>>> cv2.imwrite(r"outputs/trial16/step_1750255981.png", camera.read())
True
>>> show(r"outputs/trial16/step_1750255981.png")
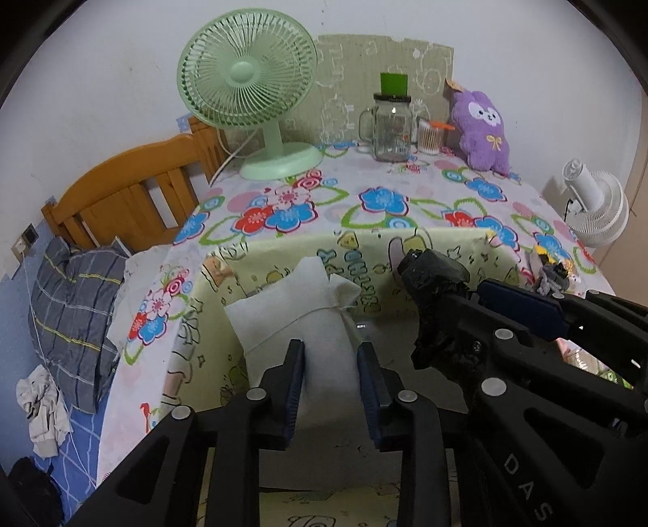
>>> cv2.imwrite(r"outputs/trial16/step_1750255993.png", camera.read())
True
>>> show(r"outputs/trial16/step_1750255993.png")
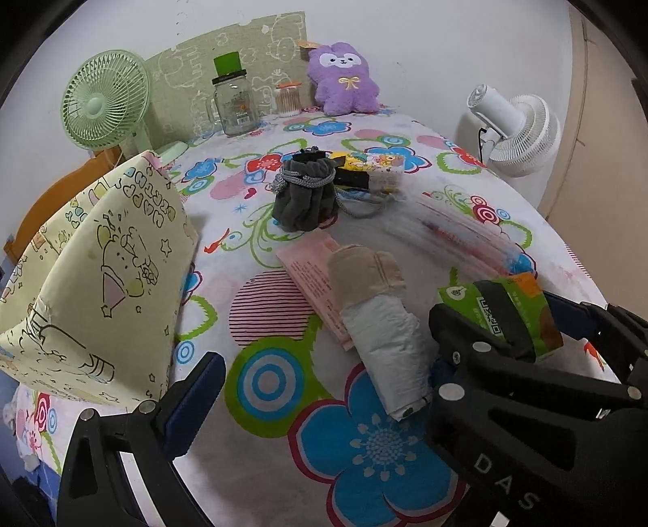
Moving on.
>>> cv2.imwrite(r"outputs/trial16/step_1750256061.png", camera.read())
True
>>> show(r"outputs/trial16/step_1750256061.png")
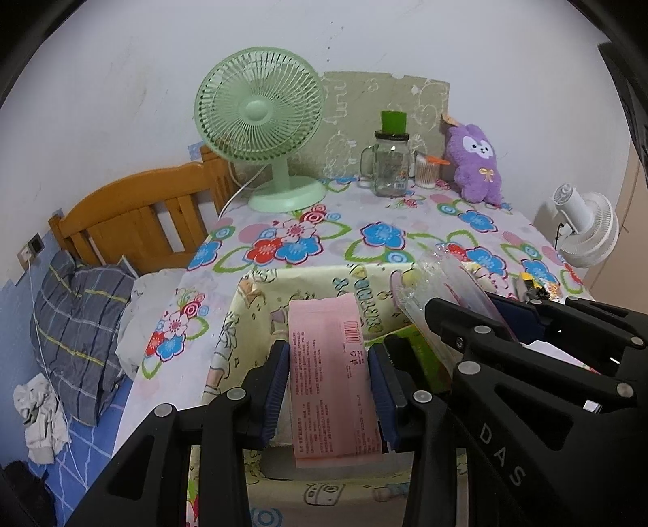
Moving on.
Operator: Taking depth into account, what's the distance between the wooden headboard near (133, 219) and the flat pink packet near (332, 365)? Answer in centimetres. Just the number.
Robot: 83.4
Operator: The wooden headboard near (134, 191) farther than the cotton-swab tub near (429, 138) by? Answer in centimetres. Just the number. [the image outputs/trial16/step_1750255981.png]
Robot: 9.4
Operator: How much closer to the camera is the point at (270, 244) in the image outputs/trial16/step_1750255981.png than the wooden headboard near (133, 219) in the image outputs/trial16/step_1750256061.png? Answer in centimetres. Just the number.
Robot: 45.6
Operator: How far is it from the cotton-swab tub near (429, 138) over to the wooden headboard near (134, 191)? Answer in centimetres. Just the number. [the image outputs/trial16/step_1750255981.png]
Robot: 81.5
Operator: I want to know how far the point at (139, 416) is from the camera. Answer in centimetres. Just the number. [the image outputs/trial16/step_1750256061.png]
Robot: 18.2
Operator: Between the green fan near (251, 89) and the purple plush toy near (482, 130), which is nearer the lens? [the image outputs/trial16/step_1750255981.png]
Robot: green fan
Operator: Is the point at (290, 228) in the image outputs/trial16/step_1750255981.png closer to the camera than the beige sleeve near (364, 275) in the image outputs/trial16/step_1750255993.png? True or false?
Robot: false
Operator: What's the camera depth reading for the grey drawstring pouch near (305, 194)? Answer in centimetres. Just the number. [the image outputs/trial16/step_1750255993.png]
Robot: 16.8
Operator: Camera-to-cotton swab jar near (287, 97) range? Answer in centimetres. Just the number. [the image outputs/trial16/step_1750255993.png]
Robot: 42.8
